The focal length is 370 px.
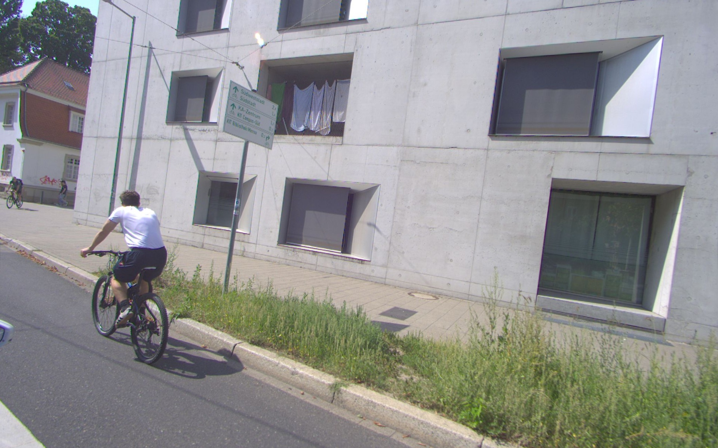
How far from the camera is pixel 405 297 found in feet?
28.6

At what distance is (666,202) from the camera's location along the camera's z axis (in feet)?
27.5

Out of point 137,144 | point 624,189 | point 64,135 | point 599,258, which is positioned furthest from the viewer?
point 64,135

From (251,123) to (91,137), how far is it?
14.9 meters

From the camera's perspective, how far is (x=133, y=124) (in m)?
15.2

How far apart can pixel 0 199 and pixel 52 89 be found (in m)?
8.89

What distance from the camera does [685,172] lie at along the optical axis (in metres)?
7.55

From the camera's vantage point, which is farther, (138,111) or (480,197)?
(138,111)

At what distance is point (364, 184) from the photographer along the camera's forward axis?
10663 millimetres

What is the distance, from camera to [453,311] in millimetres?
7869

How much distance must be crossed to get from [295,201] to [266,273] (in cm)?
307

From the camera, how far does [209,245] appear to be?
13.1 m

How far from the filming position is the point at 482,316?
7.70 m

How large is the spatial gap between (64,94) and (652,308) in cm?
3769

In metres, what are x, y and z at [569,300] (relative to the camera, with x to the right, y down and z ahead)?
(4.81, 1.48, 8.51)

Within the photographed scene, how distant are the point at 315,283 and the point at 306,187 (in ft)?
12.3

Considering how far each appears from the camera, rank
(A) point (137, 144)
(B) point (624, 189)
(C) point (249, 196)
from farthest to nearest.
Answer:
(A) point (137, 144) > (C) point (249, 196) > (B) point (624, 189)

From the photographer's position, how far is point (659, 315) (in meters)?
7.96

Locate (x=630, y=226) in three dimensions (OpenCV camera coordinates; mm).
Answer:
(6742, -193, 9216)

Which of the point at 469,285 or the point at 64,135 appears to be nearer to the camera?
the point at 469,285

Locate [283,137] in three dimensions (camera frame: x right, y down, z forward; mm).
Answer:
(-2486, -2981, 11896)

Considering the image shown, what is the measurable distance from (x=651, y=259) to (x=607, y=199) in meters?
1.68

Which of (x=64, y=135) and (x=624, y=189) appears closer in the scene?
(x=624, y=189)
